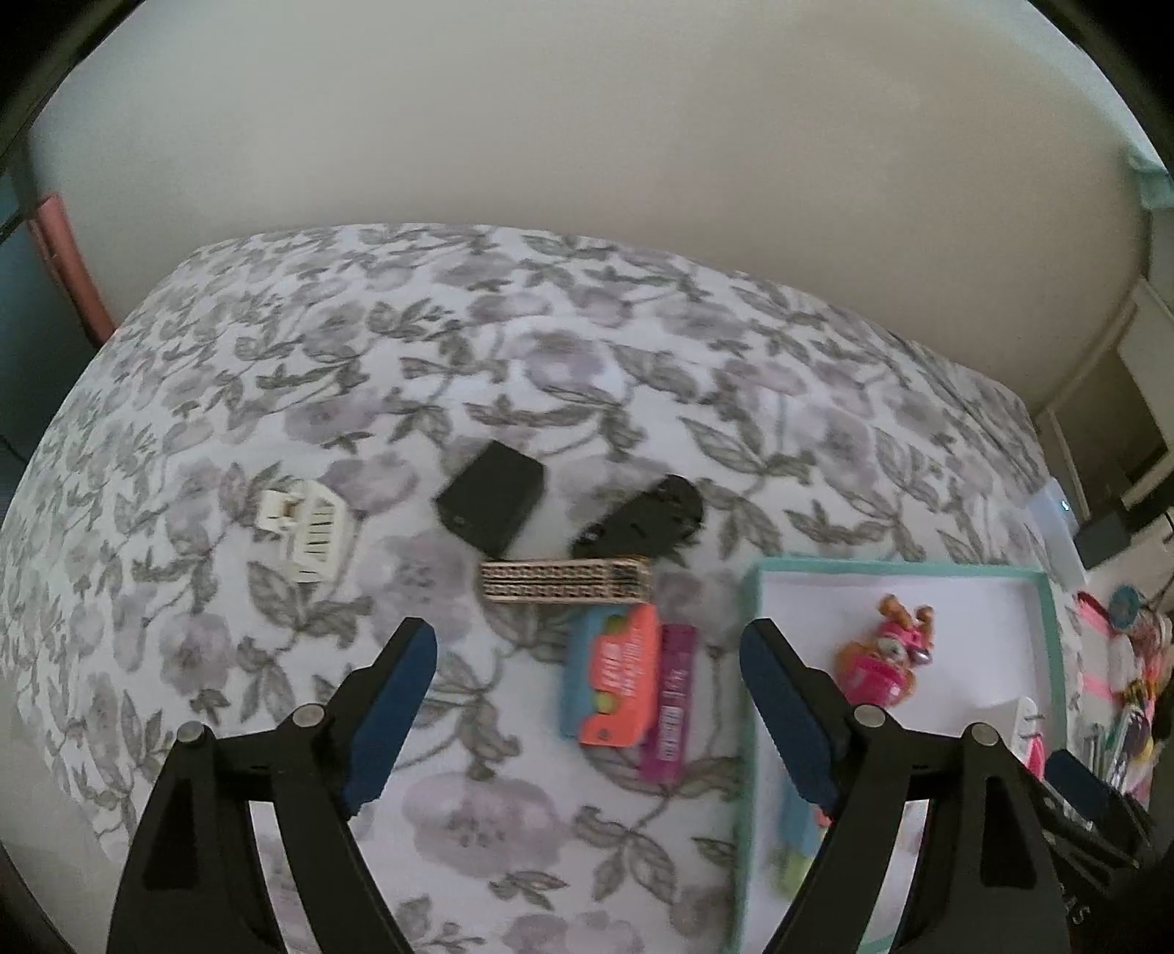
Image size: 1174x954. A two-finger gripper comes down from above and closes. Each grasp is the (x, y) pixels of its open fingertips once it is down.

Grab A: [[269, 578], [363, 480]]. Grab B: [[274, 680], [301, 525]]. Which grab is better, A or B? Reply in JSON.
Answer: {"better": "A", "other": "finger_hits_object"}

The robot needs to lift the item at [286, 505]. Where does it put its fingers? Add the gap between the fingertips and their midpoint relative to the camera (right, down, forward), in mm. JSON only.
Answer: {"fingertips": [[305, 605], [318, 472]], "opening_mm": 83, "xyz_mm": [-154, 16, 219]}

